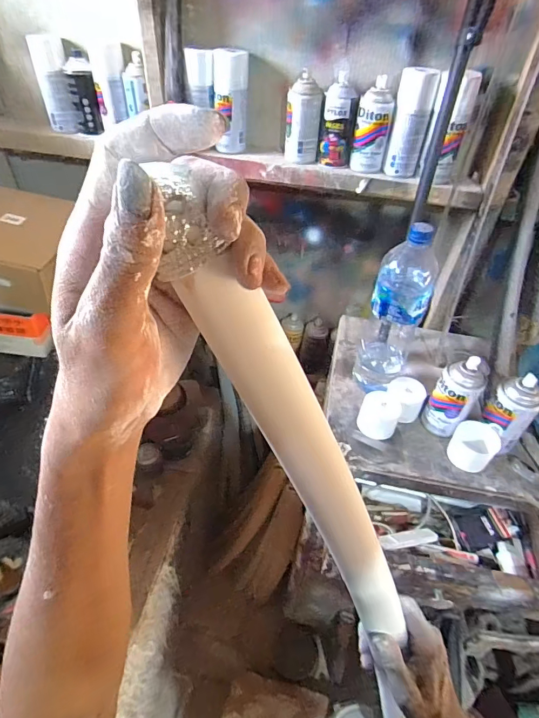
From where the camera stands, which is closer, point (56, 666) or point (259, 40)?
point (56, 666)

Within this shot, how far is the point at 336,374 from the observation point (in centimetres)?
81.8

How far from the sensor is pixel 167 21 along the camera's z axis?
2.415ft

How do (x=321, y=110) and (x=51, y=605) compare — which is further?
(x=321, y=110)

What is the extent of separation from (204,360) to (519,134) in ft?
3.029

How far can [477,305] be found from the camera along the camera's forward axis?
0.973m

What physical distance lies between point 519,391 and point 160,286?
0.624 metres

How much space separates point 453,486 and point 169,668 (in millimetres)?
1104

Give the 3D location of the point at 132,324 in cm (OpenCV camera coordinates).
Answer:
(-5.1, -1.3, 15.2)

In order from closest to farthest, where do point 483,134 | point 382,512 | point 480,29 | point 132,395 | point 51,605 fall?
point 132,395
point 51,605
point 480,29
point 382,512
point 483,134

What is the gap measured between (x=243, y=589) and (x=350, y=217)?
1.194m

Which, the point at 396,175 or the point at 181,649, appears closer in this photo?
the point at 396,175

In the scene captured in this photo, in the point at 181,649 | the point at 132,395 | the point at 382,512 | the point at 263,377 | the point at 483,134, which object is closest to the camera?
the point at 132,395

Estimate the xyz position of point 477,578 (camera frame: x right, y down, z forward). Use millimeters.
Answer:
(306, 324, 608)

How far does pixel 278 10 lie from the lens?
0.729 m

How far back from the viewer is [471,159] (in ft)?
2.576

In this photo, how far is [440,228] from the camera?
3.009 feet

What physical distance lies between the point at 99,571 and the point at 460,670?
1086mm

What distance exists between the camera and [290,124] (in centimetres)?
79.3

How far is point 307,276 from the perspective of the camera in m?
1.079

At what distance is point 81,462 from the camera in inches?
7.60

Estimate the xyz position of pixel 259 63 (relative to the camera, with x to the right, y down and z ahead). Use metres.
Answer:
(-0.019, -0.568, 0.794)

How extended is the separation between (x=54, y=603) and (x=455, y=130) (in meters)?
0.859
